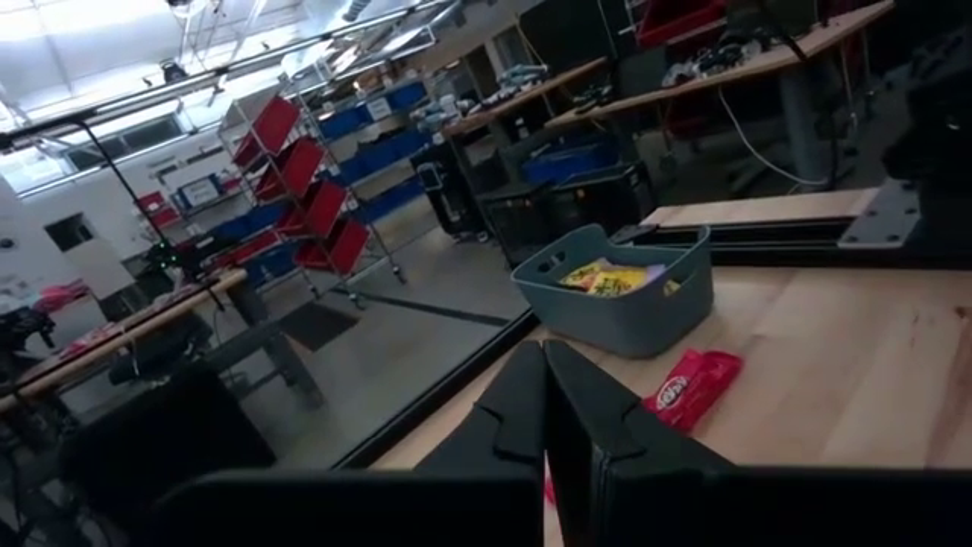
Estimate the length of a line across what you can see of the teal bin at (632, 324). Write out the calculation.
Physical span: about 19.8 cm
Edge pixels: (521, 290), (712, 293)
Apparent span = sqrt((712 - 521)^2 + (293 - 290)^2) = 191 px
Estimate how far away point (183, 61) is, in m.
4.78
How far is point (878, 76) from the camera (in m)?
2.98
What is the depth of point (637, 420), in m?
0.07
